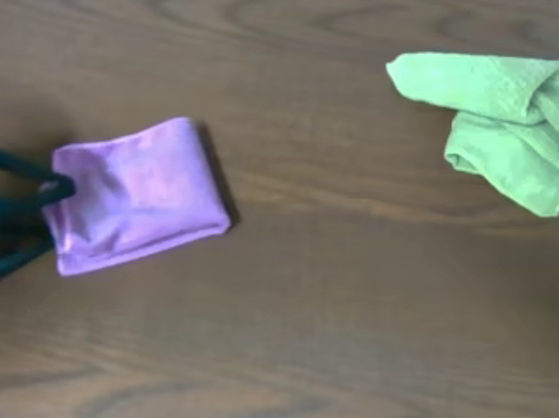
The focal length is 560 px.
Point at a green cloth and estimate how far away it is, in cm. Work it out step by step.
Position in the image: (551, 118)
Endpoints: (472, 171), (536, 61)
Apparent size = sqrt((536 - 472)**2 + (171 - 61)**2) = 127 px
Real size ~ 12.1 cm
Depth = focal length * real size / apparent size = 560 * 12.1 / 127 = 53.4 cm
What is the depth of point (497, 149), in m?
0.546
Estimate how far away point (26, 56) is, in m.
0.607
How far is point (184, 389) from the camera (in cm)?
47.2
